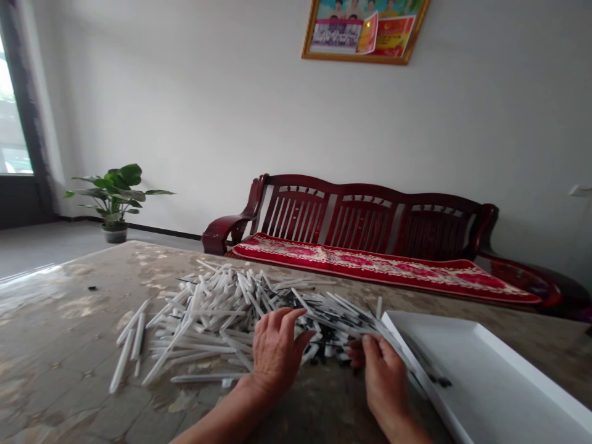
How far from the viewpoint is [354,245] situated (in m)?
1.49

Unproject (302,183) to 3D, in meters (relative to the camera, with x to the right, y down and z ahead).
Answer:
(0.045, -0.381, 1.442)

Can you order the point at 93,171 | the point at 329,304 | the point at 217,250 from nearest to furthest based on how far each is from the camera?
the point at 329,304, the point at 217,250, the point at 93,171

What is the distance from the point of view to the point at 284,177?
143.0 centimetres

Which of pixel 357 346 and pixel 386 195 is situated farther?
pixel 386 195

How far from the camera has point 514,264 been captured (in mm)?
1133

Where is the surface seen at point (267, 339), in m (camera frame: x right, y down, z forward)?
(-0.045, 0.247, 0.312)

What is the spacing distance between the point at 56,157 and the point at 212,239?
2.06 metres

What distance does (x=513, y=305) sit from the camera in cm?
97.7

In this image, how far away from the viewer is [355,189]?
1.46 m

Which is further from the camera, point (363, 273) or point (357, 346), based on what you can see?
point (363, 273)

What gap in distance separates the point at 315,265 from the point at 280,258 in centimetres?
18.5

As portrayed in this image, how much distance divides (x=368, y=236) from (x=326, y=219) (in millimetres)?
356

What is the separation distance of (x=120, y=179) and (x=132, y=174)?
0.757ft

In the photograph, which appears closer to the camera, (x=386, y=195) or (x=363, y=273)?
(x=363, y=273)

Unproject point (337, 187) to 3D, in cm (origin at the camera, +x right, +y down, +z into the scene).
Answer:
(31.0, -34.5, 146.3)

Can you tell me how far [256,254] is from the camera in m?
1.05

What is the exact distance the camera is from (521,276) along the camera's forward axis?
1.11 metres

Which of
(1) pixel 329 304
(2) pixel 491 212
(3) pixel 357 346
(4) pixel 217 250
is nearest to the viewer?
(3) pixel 357 346

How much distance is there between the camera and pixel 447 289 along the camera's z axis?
992mm

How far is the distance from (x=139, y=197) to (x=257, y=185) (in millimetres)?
898

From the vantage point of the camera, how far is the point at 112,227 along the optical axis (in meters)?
1.62

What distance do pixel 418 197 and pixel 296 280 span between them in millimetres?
1304
